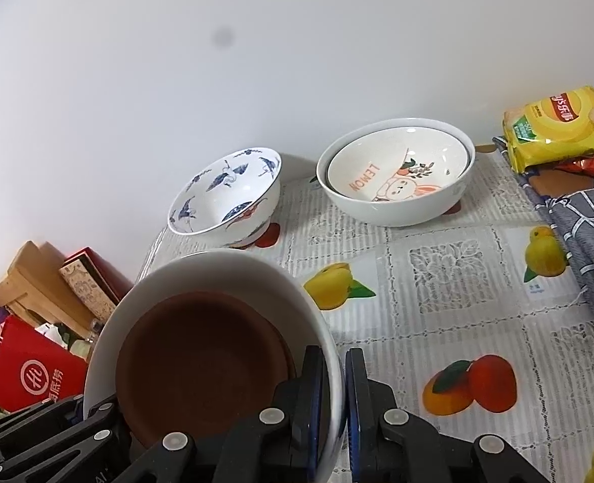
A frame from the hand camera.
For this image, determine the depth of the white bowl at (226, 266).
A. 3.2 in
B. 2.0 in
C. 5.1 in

C. 5.1 in

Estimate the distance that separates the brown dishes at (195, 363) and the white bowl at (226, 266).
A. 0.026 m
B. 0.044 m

B. 0.044 m

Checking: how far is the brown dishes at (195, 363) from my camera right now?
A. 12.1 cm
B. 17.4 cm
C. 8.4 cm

A. 12.1 cm

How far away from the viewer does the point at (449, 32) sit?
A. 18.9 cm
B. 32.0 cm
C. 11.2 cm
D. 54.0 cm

B. 32.0 cm

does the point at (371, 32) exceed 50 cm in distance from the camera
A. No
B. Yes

A. No

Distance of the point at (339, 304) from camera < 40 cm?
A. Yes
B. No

A. Yes

